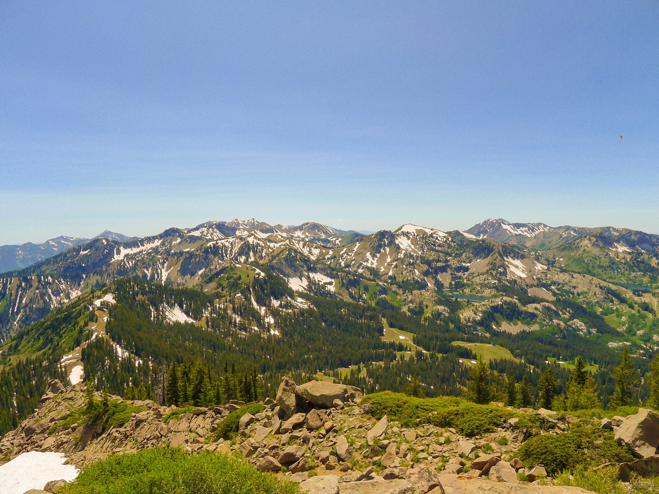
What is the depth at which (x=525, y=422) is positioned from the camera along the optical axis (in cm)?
2475

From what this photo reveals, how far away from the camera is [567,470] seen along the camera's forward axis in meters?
19.0

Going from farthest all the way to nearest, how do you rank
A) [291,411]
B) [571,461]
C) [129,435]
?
[129,435]
[291,411]
[571,461]

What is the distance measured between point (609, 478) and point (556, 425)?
7274 millimetres

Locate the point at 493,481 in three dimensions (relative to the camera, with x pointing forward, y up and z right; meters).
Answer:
(19.20, -15.70, 11.02)

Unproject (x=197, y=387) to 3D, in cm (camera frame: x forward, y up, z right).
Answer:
(6975, -3416, -3202)

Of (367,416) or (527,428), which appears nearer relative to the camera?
(527,428)

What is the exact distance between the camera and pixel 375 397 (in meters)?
35.5

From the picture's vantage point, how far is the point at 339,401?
1475 inches

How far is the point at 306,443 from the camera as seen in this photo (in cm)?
3067

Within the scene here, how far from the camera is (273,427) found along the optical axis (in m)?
35.0

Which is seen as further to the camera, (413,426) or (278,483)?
(413,426)

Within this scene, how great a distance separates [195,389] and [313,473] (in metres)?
56.4

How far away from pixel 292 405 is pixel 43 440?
179 ft

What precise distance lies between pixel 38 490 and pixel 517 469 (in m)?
38.7

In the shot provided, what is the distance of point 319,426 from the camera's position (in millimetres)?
33312

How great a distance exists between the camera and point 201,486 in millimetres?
18594

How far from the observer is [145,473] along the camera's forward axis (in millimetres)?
19531

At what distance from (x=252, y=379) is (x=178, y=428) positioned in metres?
35.4

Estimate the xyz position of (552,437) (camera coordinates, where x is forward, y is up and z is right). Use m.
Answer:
(21.91, -14.55, 17.07)

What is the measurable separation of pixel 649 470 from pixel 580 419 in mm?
6149

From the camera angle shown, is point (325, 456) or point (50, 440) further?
point (50, 440)

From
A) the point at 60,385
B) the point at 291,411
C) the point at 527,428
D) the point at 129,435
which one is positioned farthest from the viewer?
the point at 60,385
